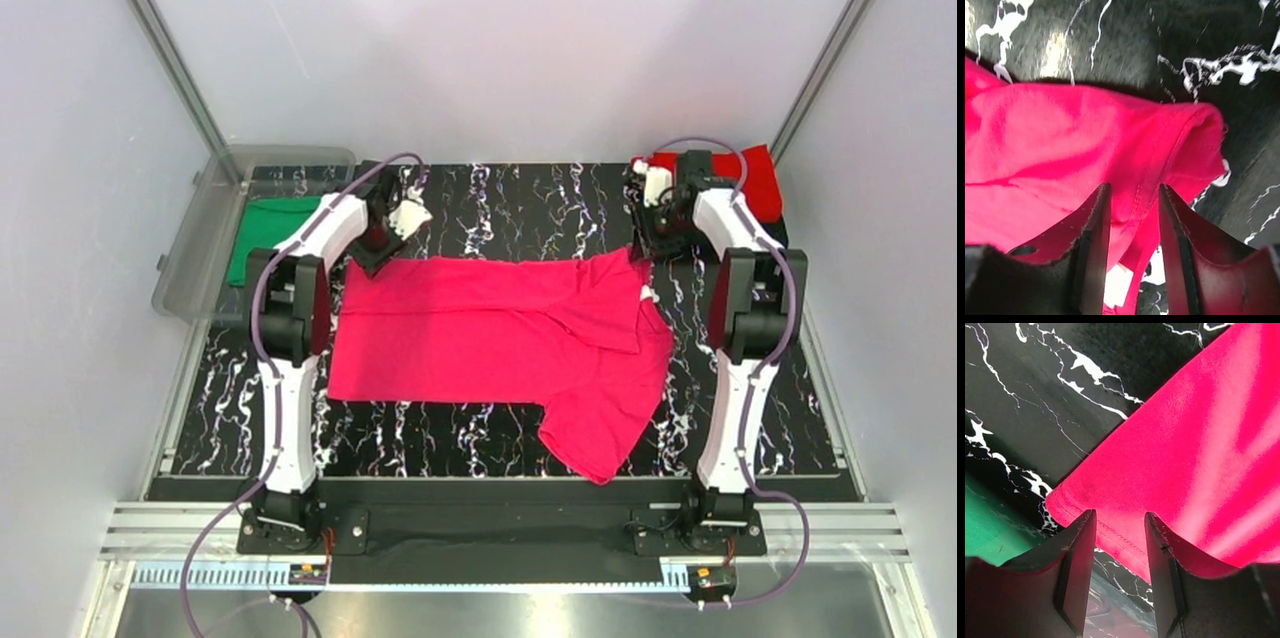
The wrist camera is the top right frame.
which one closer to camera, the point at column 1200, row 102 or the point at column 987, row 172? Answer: point at column 1200, row 102
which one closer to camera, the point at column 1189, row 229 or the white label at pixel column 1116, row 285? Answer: point at column 1189, row 229
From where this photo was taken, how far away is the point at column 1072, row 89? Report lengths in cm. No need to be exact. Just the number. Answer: 16
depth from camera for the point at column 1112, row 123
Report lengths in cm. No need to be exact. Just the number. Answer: 15
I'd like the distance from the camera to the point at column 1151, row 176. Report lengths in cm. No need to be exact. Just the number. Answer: 16
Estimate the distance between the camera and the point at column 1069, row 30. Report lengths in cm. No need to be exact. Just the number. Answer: 16
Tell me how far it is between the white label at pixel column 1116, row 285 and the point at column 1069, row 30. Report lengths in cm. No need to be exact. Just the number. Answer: 14
